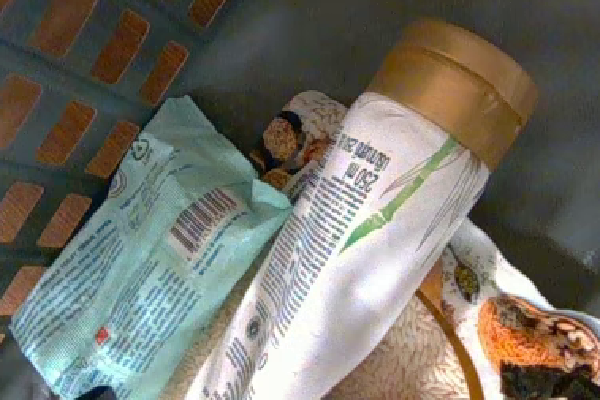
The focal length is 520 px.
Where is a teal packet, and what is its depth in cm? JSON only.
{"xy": [114, 315], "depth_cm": 18.2}
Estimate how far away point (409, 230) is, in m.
0.141
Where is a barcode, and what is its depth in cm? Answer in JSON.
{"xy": [209, 211], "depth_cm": 17.6}
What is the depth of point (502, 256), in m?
0.170
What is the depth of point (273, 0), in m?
0.210
